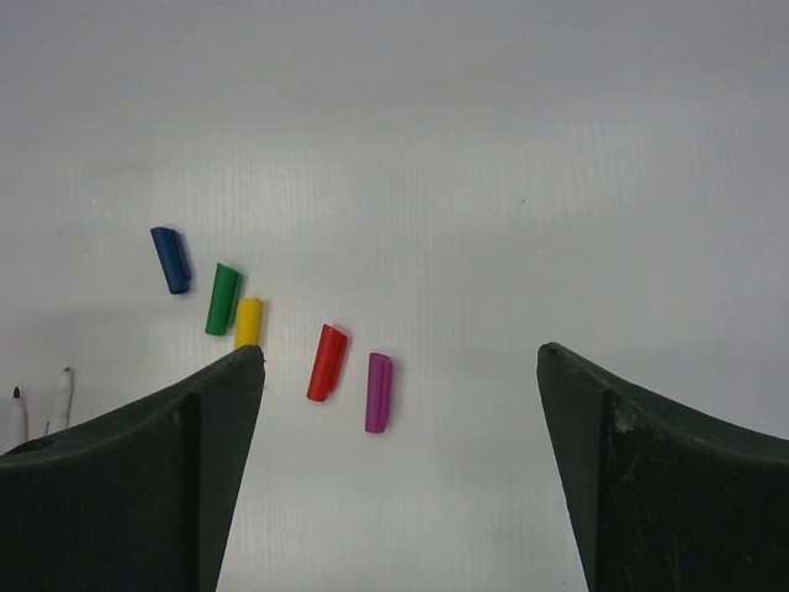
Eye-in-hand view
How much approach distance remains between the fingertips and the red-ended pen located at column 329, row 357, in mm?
Close to 60 millimeters.
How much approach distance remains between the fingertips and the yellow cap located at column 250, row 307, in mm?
Close to 88 millimeters.
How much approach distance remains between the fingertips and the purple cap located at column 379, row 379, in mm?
Close to 48 millimeters.
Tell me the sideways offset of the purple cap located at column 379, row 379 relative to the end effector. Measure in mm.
Approximately 11 millimeters to the left.
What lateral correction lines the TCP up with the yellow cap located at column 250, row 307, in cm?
About 8 centimeters to the left.
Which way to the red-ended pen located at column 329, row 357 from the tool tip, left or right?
Left for the red-ended pen located at column 329, row 357.
